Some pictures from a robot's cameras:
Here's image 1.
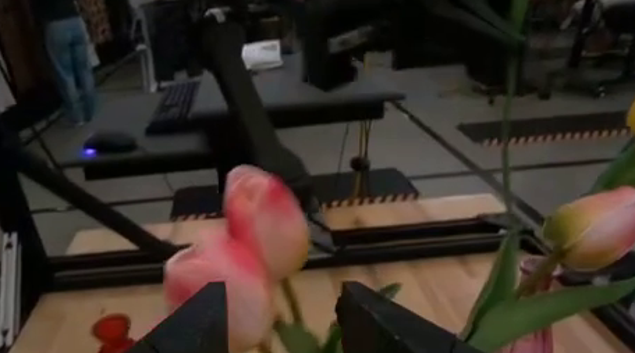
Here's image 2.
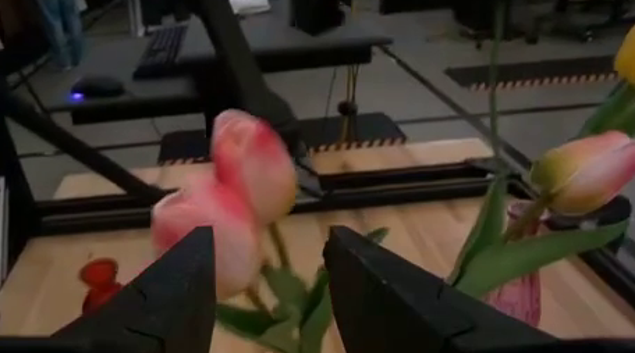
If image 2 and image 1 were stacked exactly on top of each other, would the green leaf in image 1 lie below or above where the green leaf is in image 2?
below
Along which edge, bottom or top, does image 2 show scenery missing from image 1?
bottom
